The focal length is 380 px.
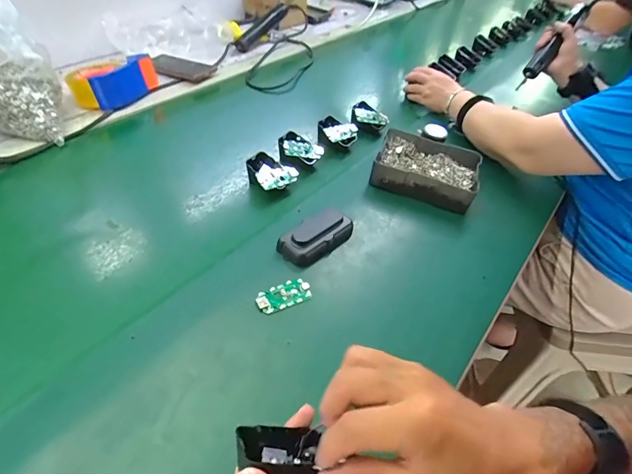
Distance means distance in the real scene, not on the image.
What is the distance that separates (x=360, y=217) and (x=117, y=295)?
1.944 feet

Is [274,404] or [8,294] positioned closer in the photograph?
[274,404]

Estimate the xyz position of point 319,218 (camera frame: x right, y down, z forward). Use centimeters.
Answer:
(0.5, -2.6, 52.6)

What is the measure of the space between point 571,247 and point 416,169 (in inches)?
13.19

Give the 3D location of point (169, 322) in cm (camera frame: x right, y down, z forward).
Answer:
(-15.5, 9.1, 40.7)

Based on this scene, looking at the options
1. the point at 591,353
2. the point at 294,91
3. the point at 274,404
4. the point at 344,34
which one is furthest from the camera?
the point at 344,34

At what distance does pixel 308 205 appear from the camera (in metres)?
0.56

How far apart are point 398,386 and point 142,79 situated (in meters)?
0.77

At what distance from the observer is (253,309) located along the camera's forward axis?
1.409ft

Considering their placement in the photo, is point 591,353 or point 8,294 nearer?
point 8,294

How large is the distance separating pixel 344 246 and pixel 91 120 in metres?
0.53

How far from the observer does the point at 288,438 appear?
289mm

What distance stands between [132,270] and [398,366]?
2.493ft

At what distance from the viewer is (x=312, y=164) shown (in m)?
0.64

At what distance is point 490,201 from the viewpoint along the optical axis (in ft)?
2.10

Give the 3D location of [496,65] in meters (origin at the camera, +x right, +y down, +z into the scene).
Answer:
(0.548, -0.523, 1.169)

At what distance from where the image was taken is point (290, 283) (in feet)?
1.51

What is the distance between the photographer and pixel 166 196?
0.88m

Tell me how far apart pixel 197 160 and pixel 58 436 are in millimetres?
676

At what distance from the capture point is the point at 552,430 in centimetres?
26.6

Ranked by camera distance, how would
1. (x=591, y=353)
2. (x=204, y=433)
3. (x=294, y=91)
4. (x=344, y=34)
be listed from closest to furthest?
(x=204, y=433)
(x=591, y=353)
(x=294, y=91)
(x=344, y=34)

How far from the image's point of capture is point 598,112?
0.56 metres

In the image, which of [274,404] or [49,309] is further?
[49,309]
